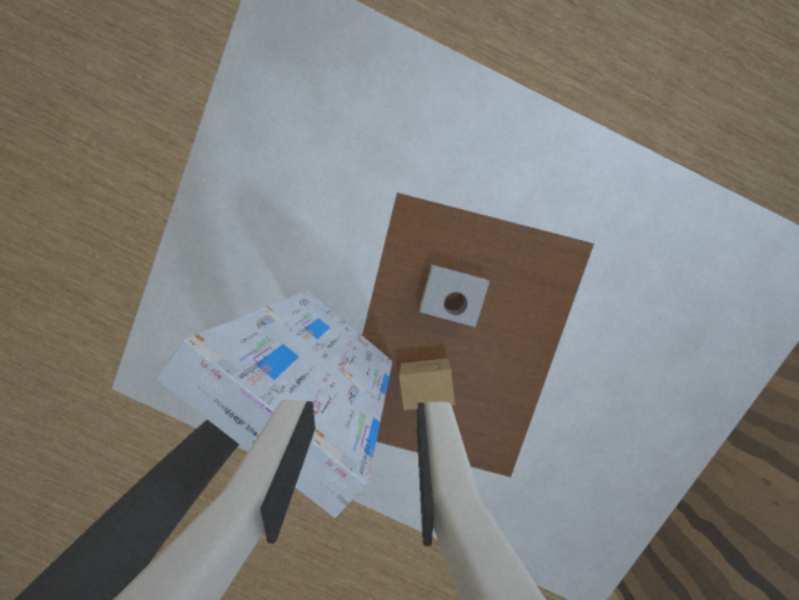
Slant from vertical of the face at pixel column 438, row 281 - 90°
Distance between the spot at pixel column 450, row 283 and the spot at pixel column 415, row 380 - 13 cm
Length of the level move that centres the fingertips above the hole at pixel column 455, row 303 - 7 cm
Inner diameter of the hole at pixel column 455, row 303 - 3 cm
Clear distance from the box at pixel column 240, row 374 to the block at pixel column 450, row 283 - 8 cm
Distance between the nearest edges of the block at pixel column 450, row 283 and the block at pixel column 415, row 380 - 6 cm
